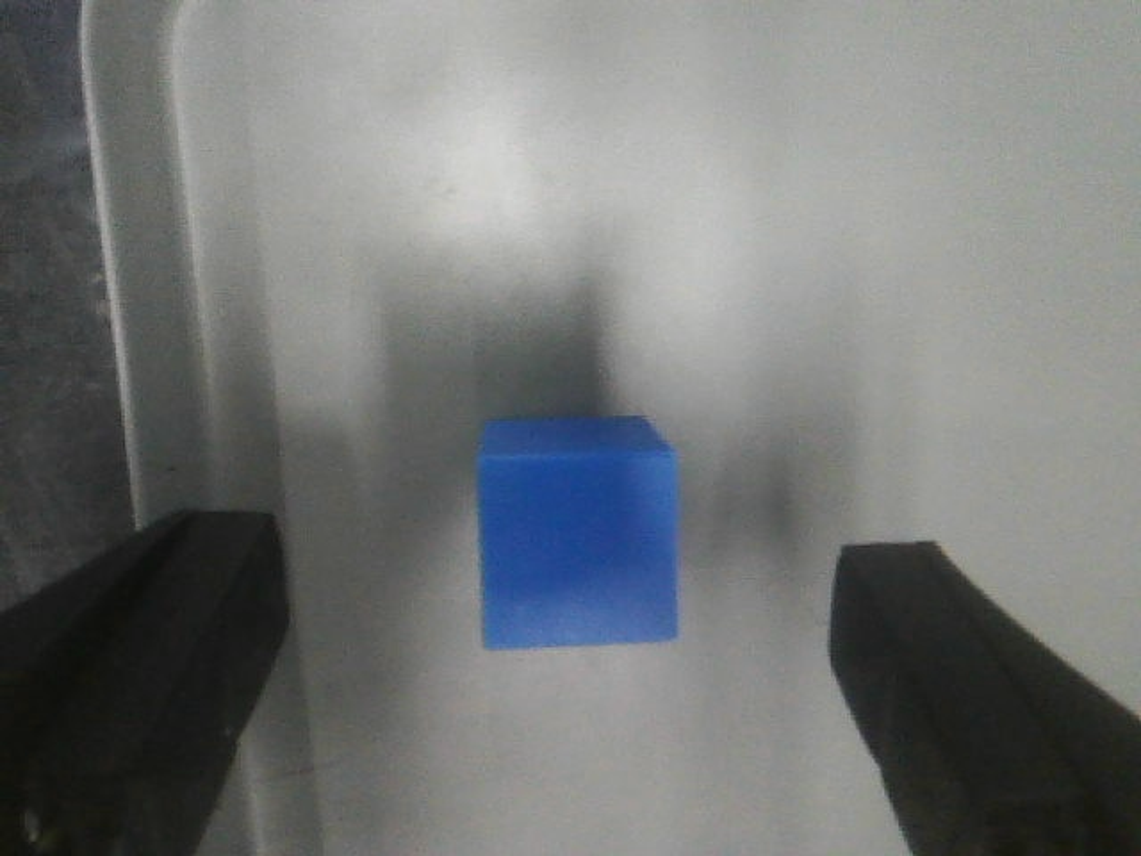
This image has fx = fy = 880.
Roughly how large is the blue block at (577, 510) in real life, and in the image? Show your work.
Physical size ≈ 4.4 cm
Edge pixels: (576, 420), (580, 645)
Apparent size = √((580 - 576)² + (645 - 420)²) = 225 px
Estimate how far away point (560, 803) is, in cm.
20.4
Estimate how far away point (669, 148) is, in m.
0.184
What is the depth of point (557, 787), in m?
0.203
